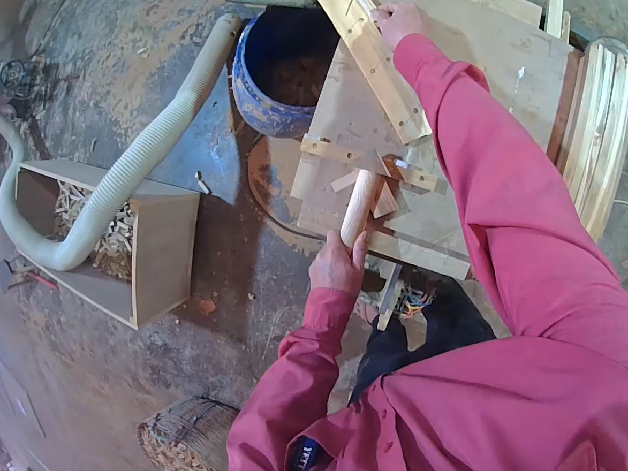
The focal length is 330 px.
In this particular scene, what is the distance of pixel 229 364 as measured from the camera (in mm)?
1730

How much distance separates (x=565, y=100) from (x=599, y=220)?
0.238 metres

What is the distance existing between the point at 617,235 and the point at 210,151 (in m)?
2.097

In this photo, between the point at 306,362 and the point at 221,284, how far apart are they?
1.302 m

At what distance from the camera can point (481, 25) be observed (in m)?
0.467

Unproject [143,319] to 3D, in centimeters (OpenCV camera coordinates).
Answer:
(-74.2, 34.8, 125.0)

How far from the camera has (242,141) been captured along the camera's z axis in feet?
4.948

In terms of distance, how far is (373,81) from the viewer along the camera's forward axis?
0.529 meters

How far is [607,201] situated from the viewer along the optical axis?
1.420ft

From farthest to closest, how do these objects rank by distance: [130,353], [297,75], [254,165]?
[130,353]
[254,165]
[297,75]

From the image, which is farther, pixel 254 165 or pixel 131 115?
pixel 131 115

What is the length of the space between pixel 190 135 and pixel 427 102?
1.445m

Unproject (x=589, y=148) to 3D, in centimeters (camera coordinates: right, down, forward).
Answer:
(47.9, -16.2, 41.7)

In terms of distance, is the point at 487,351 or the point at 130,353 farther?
the point at 130,353

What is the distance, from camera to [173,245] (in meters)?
1.372

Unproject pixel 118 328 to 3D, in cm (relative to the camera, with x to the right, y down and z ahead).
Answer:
(-137.5, 61.7, 193.4)

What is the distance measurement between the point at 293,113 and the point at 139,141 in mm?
649

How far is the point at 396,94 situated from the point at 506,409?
1.638 ft

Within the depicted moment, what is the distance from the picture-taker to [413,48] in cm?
40.6

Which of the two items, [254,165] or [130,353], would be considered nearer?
[254,165]

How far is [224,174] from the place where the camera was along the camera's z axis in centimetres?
155.0

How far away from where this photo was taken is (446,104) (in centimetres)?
34.3

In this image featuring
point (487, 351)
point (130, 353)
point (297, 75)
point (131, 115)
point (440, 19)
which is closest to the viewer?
point (487, 351)
